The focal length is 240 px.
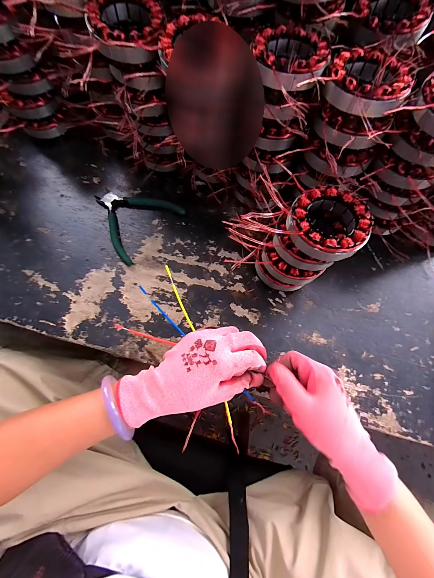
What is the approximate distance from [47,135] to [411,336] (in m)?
0.684

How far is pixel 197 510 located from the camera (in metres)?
0.344

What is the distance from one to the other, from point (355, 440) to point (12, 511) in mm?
400

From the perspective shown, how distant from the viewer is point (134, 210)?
403mm

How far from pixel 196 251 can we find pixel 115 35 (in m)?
0.258

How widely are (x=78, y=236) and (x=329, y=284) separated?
0.405 m

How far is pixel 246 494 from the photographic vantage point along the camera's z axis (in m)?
0.396

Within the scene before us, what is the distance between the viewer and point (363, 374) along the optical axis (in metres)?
0.324

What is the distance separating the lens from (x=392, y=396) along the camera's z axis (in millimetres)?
316

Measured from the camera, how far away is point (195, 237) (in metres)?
0.391

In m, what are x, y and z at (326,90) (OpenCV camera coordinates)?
(0.120, -0.217, 0.260)

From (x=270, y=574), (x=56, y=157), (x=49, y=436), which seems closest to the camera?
(x=49, y=436)

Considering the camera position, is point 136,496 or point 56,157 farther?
point 56,157

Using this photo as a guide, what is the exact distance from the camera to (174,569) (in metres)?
0.280

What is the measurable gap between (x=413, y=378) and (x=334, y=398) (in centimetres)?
18.0

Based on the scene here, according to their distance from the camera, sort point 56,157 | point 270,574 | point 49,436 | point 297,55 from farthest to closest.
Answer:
1. point 56,157
2. point 270,574
3. point 297,55
4. point 49,436

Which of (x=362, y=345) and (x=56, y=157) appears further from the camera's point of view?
(x=56, y=157)

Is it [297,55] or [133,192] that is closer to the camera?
[297,55]

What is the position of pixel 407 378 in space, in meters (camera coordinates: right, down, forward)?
(0.259, 0.121, 0.323)

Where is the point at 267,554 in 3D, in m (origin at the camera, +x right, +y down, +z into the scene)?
(0.071, 0.371, 0.332)

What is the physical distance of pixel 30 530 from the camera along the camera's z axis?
291 millimetres

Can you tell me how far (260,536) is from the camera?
0.347 metres

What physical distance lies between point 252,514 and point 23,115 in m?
0.739
